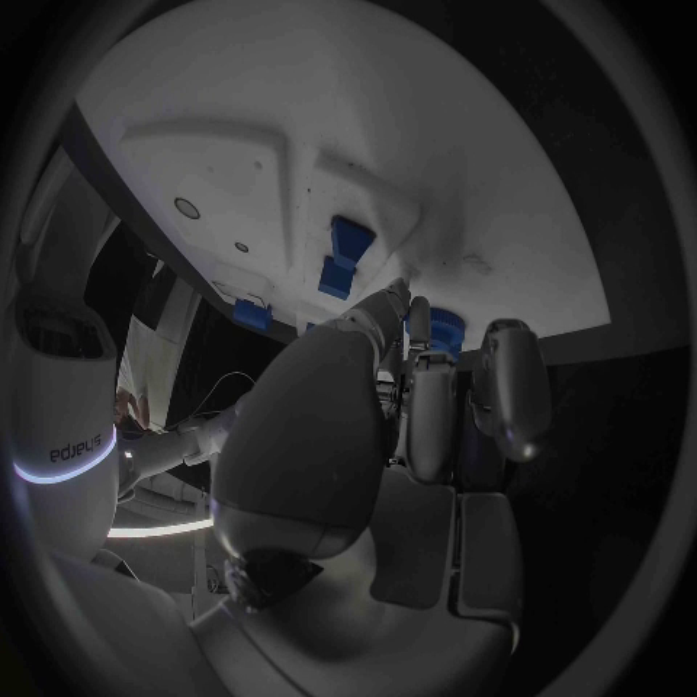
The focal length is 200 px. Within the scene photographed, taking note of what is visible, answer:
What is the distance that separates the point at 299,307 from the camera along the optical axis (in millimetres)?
234

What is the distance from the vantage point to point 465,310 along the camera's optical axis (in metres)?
0.14

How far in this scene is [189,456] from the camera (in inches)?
16.57

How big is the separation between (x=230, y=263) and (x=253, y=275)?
0.03 metres

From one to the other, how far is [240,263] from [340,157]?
15.3 centimetres

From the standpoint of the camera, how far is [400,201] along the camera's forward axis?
74mm

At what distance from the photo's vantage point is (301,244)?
5.11 inches

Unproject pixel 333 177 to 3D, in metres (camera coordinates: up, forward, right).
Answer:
(0.055, 0.067, -0.007)

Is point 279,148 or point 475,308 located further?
point 475,308

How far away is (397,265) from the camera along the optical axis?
0.12 m

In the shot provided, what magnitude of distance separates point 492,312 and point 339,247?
123 millimetres

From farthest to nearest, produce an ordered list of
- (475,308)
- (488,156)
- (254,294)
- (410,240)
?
(254,294) > (475,308) > (410,240) > (488,156)

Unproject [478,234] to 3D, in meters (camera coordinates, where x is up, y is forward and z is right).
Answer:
(0.045, 0.077, 0.062)

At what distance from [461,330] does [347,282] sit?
0.338 feet

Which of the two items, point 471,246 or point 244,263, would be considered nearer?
point 471,246

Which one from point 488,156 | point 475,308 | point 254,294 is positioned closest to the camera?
point 488,156

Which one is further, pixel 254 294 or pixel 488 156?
pixel 254 294

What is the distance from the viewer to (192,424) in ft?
1.44

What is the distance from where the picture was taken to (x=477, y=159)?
0.05 metres

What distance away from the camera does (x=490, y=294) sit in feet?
0.36

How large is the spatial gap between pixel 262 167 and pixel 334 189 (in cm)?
3.4

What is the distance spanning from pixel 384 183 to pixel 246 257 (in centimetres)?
13.3

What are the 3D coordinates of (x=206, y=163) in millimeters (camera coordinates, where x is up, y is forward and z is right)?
(73, 64, -70)
